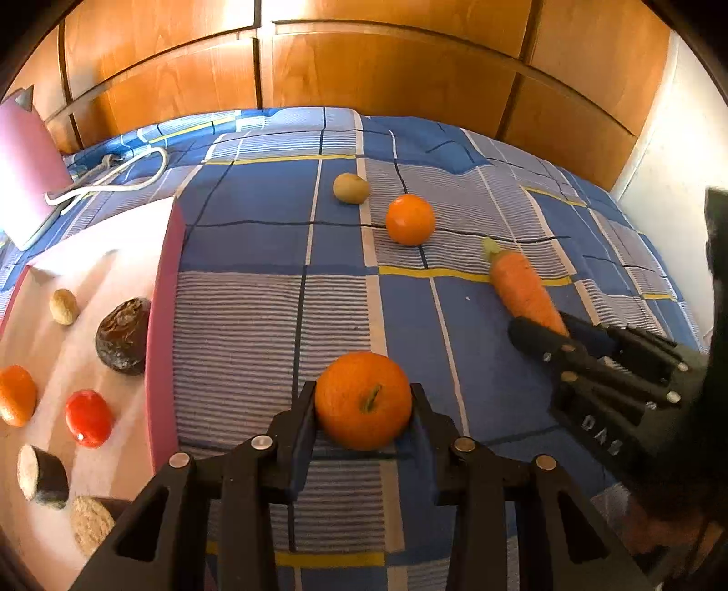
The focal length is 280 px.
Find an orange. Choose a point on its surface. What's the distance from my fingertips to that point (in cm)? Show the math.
Where the fingertips would meet: pixel (360, 389), depth: about 13.1 cm
Orange: pixel (363, 400), depth: about 9.6 cm
Ahead = object depth - fingertip depth = 9.6 - 13.1 = -3.5 cm
Right of the fingertips: about 0.1 cm
Down from the fingertips: about -0.5 cm
Straight-line distance = sqrt(ahead^2 + right^2 + down^2) = sqrt((-3.5)^2 + 0.1^2 + (-0.5)^2) = 3.5 cm
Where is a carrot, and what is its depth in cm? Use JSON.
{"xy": [523, 287], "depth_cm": 15.1}
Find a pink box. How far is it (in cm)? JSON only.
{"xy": [164, 318], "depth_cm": 11.8}
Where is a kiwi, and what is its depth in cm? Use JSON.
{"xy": [351, 187], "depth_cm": 20.1}
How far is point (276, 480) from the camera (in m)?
0.065
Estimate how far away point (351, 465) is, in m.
0.106
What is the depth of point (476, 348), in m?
0.147
